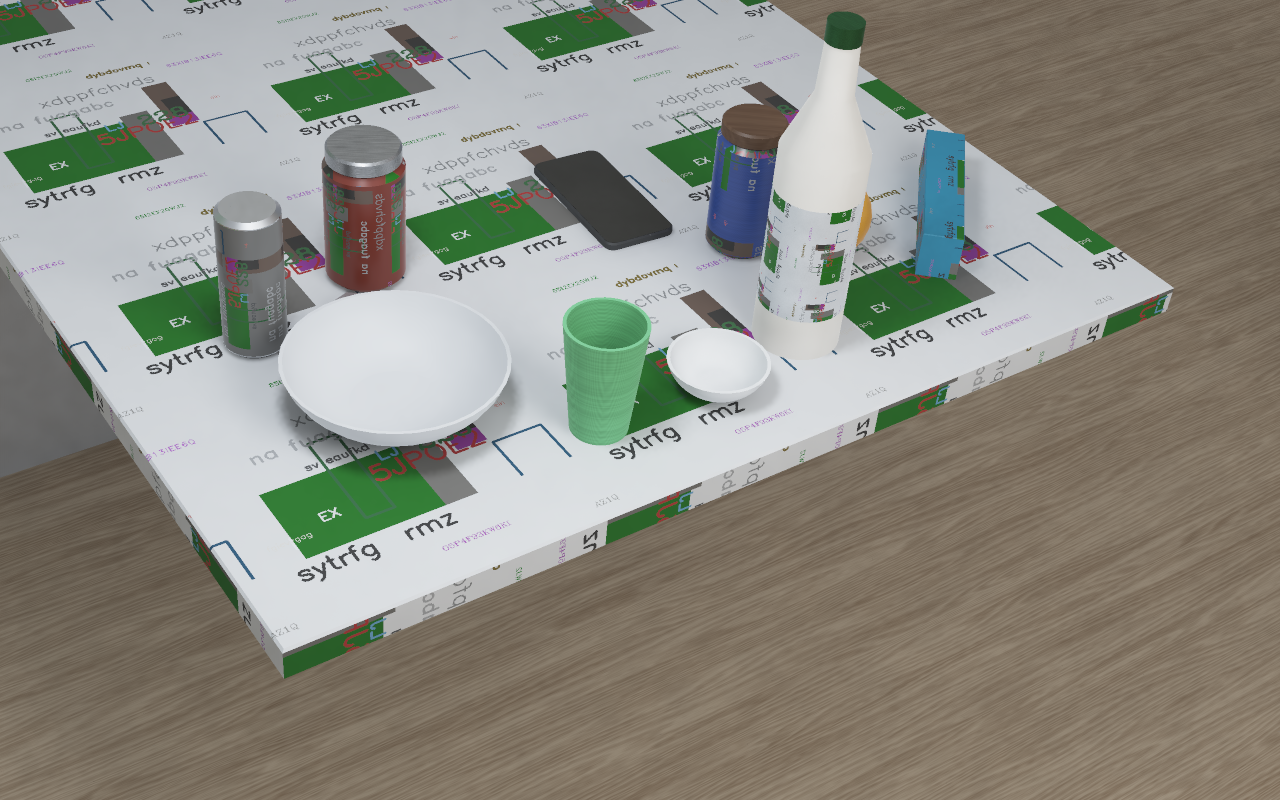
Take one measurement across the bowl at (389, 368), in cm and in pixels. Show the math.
Physical span ~ 18.1 cm
Edges: (279, 368), (510, 368)
Span in the image = 510 - 279 = 231 px
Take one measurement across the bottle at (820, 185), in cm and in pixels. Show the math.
Physical span ~ 7.4 cm
Edges: (773, 178), (865, 192)
Span in the image = sqrt((865 - 773)**2 + (192 - 178)**2) = 93 px
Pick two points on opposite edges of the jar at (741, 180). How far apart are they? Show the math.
Physical span ~ 13.8 cm
Edges: (726, 255), (758, 104)
Span in the image = sqrt((758 - 726)**2 + (255 - 104)**2) = 154 px
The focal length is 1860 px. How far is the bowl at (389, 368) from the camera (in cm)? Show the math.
Distance from the camera = focal length * physical span / span in the image = 1860 * 18.1 / 231 = 145.7 cm
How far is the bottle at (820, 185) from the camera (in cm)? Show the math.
Distance from the camera = focal length * physical span / span in the image = 1860 * 7.4 / 93 = 148.0 cm
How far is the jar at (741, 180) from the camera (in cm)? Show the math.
Distance from the camera = focal length * physical span / span in the image = 1860 * 13.8 / 154 = 166.7 cm
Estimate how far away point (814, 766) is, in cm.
212.4
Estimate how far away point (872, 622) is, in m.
2.308
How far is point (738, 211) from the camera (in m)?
1.652
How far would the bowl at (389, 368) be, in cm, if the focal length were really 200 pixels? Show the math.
Distance from the camera = focal length * physical span / span in the image = 200 * 18.1 / 231 = 15.7 cm
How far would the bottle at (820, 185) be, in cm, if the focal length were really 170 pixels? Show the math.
Distance from the camera = focal length * physical span / span in the image = 170 * 7.4 / 93 = 13.5 cm
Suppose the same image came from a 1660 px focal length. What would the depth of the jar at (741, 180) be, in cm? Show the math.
Distance from the camera = focal length * physical span / span in the image = 1660 * 13.8 / 154 = 148.8 cm
